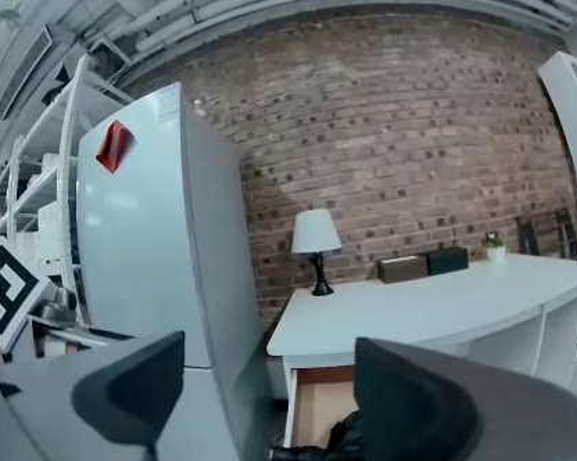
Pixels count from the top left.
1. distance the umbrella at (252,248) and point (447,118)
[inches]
I don't see any umbrella in this image.
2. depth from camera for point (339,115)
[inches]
about 40.7 inches
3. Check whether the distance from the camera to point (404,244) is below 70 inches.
yep
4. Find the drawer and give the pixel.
(318,399)
